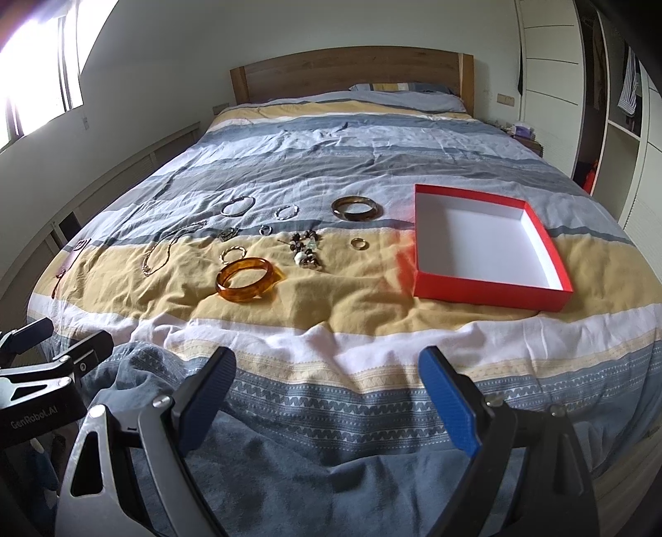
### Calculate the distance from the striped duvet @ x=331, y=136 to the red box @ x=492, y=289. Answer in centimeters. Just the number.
79.1

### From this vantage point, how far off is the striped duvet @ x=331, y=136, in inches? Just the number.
31.6

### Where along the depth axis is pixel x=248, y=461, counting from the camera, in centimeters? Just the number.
14.4

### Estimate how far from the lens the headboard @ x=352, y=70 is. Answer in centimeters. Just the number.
137.8

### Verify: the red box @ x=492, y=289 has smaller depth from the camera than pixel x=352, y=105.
yes

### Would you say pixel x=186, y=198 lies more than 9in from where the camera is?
yes

